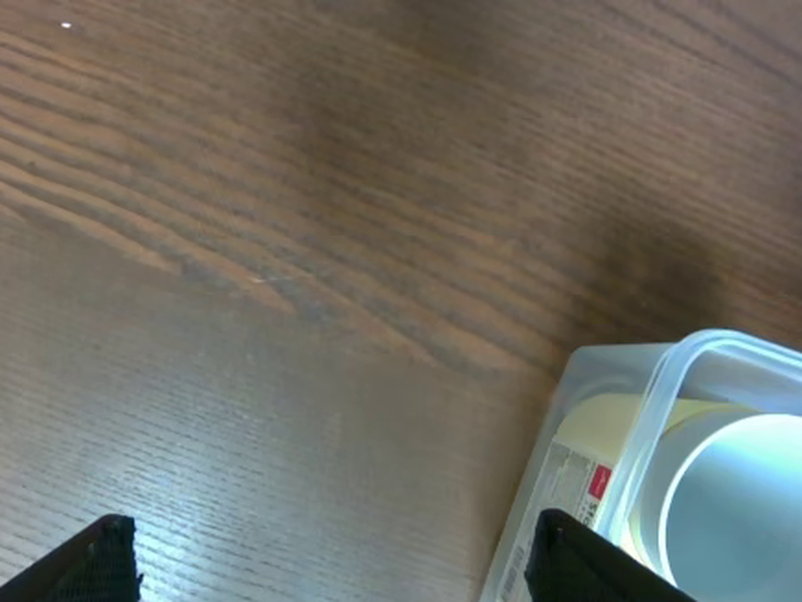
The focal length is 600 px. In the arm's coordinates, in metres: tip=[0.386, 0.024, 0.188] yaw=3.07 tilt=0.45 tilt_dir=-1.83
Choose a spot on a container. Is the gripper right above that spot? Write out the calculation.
Container: at (633, 387)
Where the gripper would land: (280, 397)
Offset right in the image ≈ 0.132 m
Offset up in the image ≈ 0.014 m
Image right, in the arm's axes = (cos(yaw), sin(yaw)) = (cos(3.07), sin(3.07)) = (-0.997, 0.072)
Image up, in the arm's axes = (-sin(yaw), cos(yaw)) = (-0.072, -0.997)
Move = offset right × image right + offset up × image up = 0.132 × (-0.997, 0.072) + 0.014 × (-0.072, -0.997) = (-0.133, -0.004) m
Goal = tip + move = (0.386, 0.024) + (-0.133, -0.004) = (0.253, 0.020) m
Length of the move = √((-0.133)² + (-0.004)²) = 0.133 m
Lined up (within 0.02 m)? 0.133 ≥ 0.02, so no
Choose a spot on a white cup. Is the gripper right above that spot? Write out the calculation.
White cup: at (760, 507)
Where the gripper would land: (280, 397)
Offset right in the image ≈ 0.188 m
Offset up in the image ≈ -0.035 m
Image right, in the arm's axes = (cos(yaw), sin(yaw)) = (cos(3.07), sin(3.07)) = (-0.997, 0.072)
Image up, in the arm's axes = (-sin(yaw), cos(yaw)) = (-0.072, -0.997)
Move = offset right × image right + offset up × image up = 0.188 × (-0.997, 0.072) + (-0.035) × (-0.072, -0.997) = (-0.185, 0.048) m
Goal = tip + move = (0.386, 0.024) + (-0.185, 0.048) = (0.201, 0.072) m
Length of the move = √((-0.185)² + 0.048²) = 0.191 m
Lined up (within 0.02 m)? 0.191 ≥ 0.02, so no
